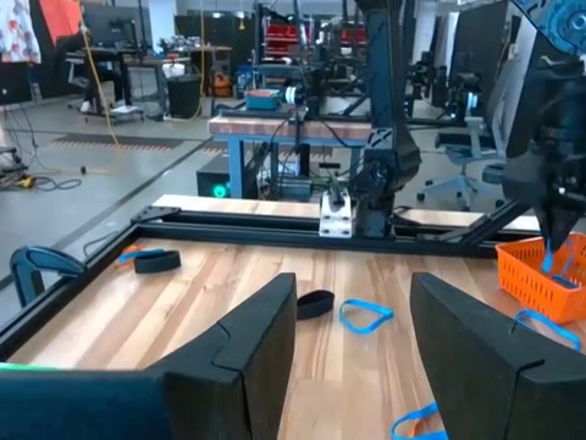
Q1. Tell me the distance from the viewpoint to the spot at pixel <375, 392>. I need it in feet.
A1. About 1.1 feet

Q2. Estimate the camera's range to the spot at pixel <98, 135>. I need it in feet.
A2. About 16.4 feet

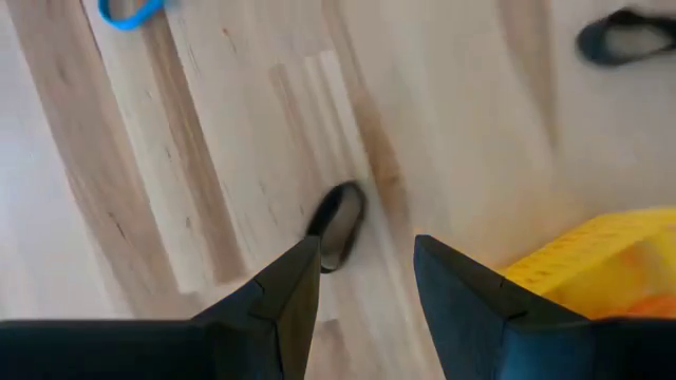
Q3. Tell me the distance from the viewpoint to the spot at pixel <220, 60>. I need it in feet.
A3. About 0.6 feet

Q4. Estimate the camera's range to the spot at pixel <71, 136>. I need it in feet.
A4. About 0.7 feet

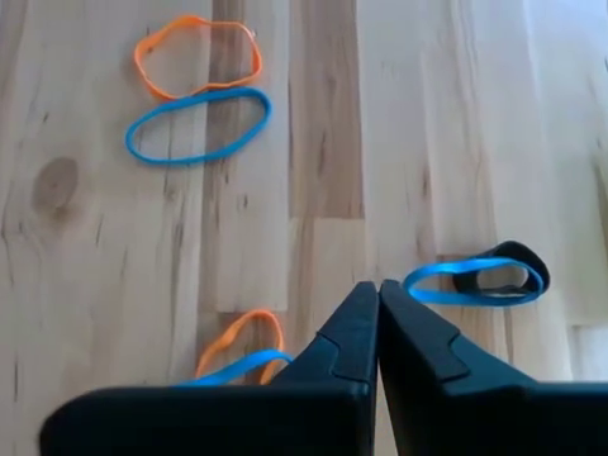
Q5. Tell me the distance from the viewpoint to the spot at pixel <563, 284>. I need it in feet.
A5. About 0.8 feet

Q6. Estimate the camera's range to the spot at pixel <34, 329>. I need it in feet.
A6. About 0.6 feet

